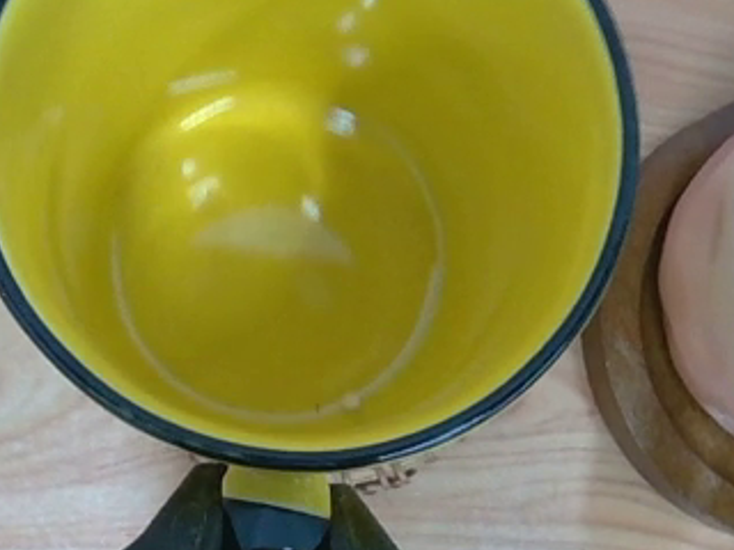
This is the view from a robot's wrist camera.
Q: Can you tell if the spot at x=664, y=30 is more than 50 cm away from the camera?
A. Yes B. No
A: B
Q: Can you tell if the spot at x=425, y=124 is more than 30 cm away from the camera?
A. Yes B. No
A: B
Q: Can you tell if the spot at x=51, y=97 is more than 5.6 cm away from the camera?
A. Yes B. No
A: A
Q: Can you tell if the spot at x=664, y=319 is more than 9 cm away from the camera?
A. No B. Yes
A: B
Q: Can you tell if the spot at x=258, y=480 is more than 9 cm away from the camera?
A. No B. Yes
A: B
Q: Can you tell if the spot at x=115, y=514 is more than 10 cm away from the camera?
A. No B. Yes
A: B
